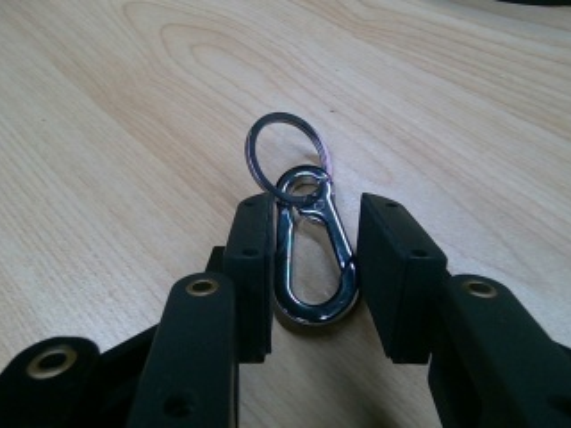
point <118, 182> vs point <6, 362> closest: point <6, 362>
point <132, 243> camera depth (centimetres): 12
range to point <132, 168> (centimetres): 14
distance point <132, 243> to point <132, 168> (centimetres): 3
